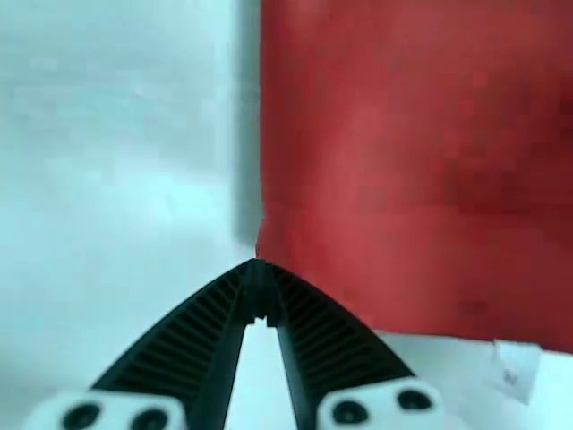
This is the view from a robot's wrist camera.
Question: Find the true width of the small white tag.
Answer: about 2.4 cm

